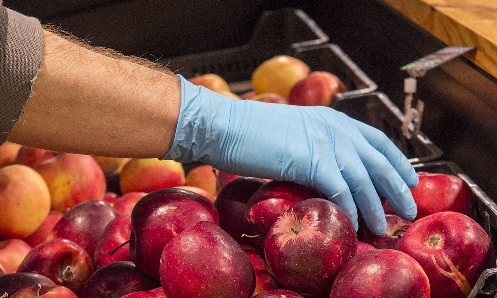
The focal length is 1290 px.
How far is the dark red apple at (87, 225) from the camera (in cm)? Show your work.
Endpoints: (47, 239), (118, 214)
Real size ≈ 6.9 cm
Apparent size = sqrt((118 - 47)^2 + (239 - 214)^2) = 75 px
Distance = focal length * real size / apparent size = 1290 * 6.9 / 75 = 118.7 cm
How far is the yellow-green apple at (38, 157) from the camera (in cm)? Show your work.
Endpoints: (20, 148), (56, 155)
Real size ≈ 3.9 cm
Apparent size = sqrt((56 - 20)^2 + (155 - 148)^2) = 37 px
Distance = focal length * real size / apparent size = 1290 * 3.9 / 37 = 136.0 cm
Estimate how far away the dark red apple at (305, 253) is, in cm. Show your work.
Endpoints: (311, 198), (311, 295)
Real size ≈ 7.7 cm
Apparent size = 295 - 198 = 97 px
Distance = focal length * real size / apparent size = 1290 * 7.7 / 97 = 102.4 cm
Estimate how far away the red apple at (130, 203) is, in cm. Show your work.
Endpoints: (139, 191), (120, 214)
Real size ≈ 3.0 cm
Apparent size = sqrt((139 - 120)^2 + (214 - 191)^2) = 30 px
Distance = focal length * real size / apparent size = 1290 * 3.0 / 30 = 129.0 cm
